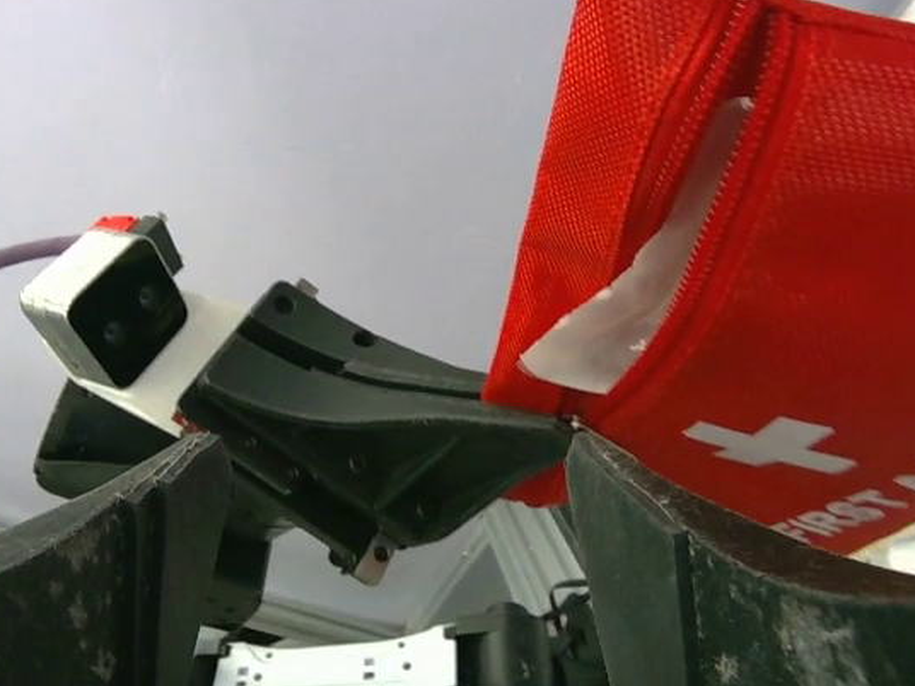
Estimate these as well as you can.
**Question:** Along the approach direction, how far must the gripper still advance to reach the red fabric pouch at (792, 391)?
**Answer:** 17mm

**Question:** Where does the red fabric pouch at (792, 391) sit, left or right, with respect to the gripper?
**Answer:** right

